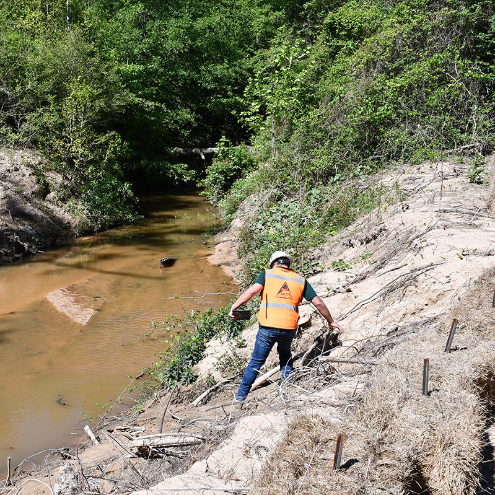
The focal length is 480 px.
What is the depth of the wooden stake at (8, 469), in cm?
516.4
